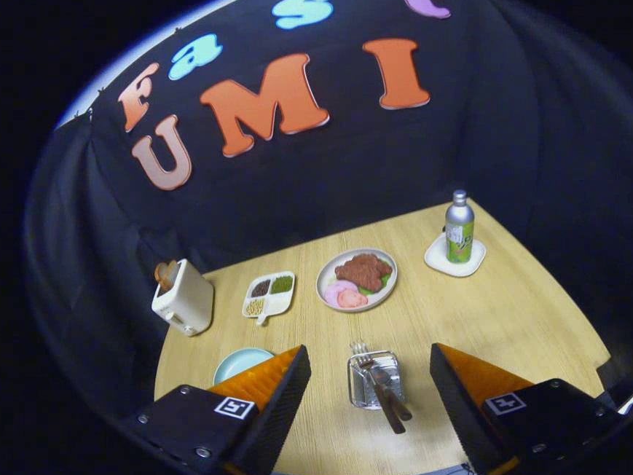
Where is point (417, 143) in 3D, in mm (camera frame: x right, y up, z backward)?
(288, 335, -630)

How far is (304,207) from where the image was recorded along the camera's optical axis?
792 mm

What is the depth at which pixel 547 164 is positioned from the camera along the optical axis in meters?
0.459

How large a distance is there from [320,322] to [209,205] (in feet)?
1.982

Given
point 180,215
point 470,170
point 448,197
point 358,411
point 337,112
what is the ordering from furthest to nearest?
point 180,215, point 448,197, point 470,170, point 337,112, point 358,411

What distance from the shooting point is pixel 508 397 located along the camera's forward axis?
0.152 ft

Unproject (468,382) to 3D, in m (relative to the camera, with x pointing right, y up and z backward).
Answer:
(0.065, -0.077, -0.073)

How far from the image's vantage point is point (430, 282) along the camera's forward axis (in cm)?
49.1

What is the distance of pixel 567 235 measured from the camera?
45.3 cm

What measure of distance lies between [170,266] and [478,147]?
3.494 ft

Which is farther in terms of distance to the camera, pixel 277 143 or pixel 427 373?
pixel 277 143

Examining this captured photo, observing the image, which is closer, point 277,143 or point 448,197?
point 277,143

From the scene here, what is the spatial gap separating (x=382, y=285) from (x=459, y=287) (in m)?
0.179

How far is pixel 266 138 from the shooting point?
0.651 metres

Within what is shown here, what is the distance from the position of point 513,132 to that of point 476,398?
35.54 inches

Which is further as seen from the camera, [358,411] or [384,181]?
[384,181]

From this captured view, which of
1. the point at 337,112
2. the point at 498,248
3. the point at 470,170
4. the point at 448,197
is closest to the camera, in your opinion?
the point at 498,248

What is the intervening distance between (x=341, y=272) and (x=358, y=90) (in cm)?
58.2

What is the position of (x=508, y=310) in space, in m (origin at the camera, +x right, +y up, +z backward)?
(0.370, -0.164, -0.336)

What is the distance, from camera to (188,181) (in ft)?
2.438

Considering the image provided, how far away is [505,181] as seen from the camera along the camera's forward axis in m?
0.652

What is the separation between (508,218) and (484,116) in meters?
0.500

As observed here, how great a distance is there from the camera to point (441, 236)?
59.6 centimetres
